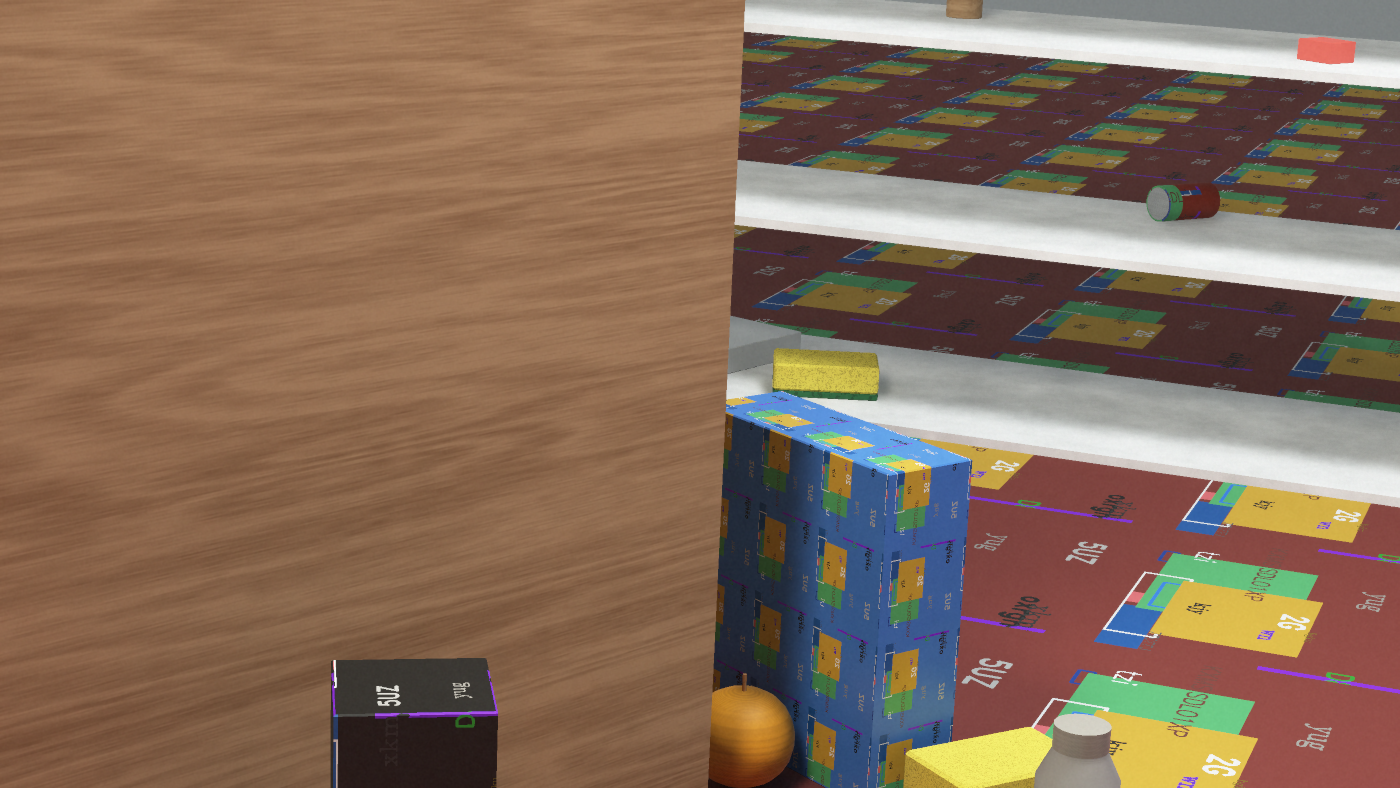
Input: Find which of the surface at (x=204, y=751) and the box at pixel (x=841, y=583) lies farther from the camera.
Output: The box at pixel (x=841, y=583)
Input: Is the surface at (x=124, y=37) more in the foreground than the surface at (x=781, y=719)? Reply YES or NO.
Output: YES
Input: Work out how far the surface at (x=693, y=33) is from the camera's viewpoint. A rough figure will do.
Output: Roughly 1.2 m
Input: What's the z-distance of the surface at (x=831, y=714) from the camera? A rough figure will do.
Output: Roughly 1.4 m
Input: Measure the straight-line distance from the box at pixel (x=841, y=583) to the surface at (x=118, y=377). A rough figure will do.
Output: Roughly 0.5 m
